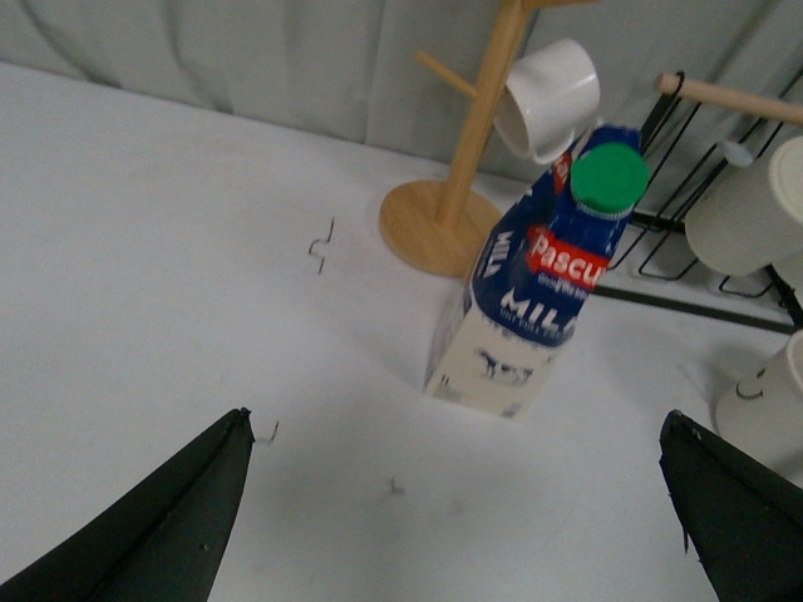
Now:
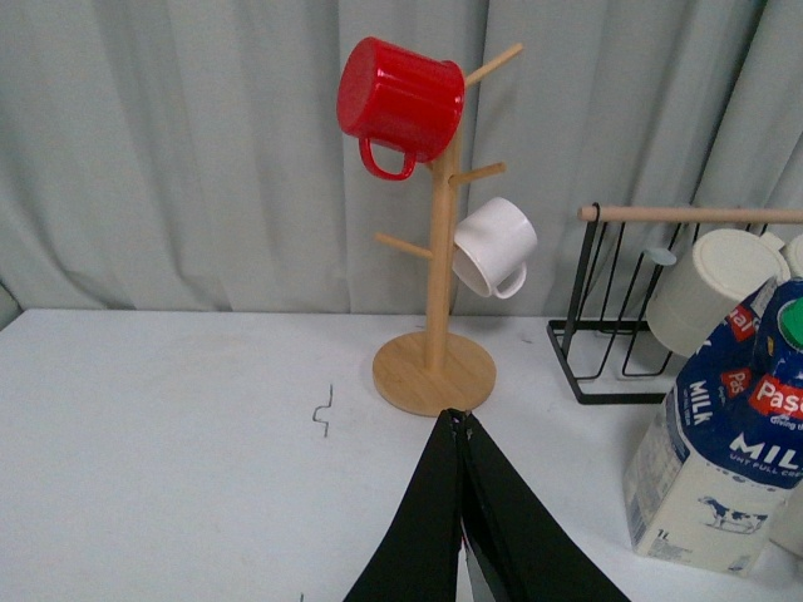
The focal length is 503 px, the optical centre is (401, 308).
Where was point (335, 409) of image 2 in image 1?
[333, 246]
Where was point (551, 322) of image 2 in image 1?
hidden
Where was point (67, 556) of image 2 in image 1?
[37, 342]
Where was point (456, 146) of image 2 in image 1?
out of view
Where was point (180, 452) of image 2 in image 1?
[162, 259]
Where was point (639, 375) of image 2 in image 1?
[654, 276]
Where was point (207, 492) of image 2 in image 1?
[188, 306]
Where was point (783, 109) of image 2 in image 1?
out of view
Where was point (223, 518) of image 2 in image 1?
[203, 336]
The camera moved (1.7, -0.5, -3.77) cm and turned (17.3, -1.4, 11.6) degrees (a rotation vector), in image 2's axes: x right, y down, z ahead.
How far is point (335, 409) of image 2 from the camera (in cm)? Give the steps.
Match in image 1: (333, 246)
Lens distortion: small
Without the rotation = (333, 246) rotated by (-17.3, 1.4, -11.6) degrees = (349, 412)
Parallax in x = 349 − 335 = 14 px
Pixels from centre = 349 − 401 = -52 px
Depth = (focal length × move right − pixels from centre × move ahead) ÷ parallax = (503 × 1.7 − (-52) × (-3.77)) ÷ 14 = (855.1 − 196.04) ÷ 14 = 659.06 ÷ 14 = 47.1 cm
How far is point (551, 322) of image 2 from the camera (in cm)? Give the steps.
Match in image 1: hidden, so can't triangulate
Depth by eye ≈ 58.7 cm
